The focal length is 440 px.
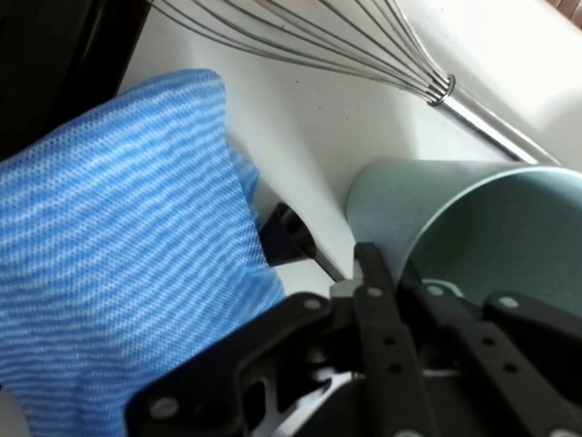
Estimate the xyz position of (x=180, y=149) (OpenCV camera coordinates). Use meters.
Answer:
(-0.047, -0.029, 0.191)

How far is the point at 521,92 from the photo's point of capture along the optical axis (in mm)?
276

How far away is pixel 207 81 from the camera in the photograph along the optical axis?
189 mm

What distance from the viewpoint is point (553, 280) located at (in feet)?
0.670

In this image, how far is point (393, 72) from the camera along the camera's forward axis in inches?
9.65

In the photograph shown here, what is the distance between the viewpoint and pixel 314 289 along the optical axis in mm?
274

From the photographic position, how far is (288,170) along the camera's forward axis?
0.248 meters

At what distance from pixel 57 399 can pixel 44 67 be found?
0.495ft

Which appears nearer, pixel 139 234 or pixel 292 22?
pixel 139 234

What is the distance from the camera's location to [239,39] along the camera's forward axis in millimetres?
224

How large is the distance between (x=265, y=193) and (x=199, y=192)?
50mm

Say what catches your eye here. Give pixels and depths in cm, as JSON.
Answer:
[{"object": "whisk", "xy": [491, 121], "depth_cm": 25.0}, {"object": "small dark scoop", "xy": [284, 237], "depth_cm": 23.5}, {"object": "cup", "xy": [387, 195], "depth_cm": 20.8}, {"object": "blue cloth", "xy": [90, 243], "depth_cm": 16.8}]

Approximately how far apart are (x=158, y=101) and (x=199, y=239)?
2.58 inches

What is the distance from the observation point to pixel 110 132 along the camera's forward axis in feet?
0.541

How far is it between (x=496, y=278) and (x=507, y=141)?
84 millimetres

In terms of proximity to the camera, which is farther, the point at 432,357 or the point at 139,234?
the point at 139,234

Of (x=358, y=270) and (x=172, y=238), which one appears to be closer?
(x=358, y=270)

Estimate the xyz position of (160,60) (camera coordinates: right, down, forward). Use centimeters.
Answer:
(-6.3, -7.6, 21.7)
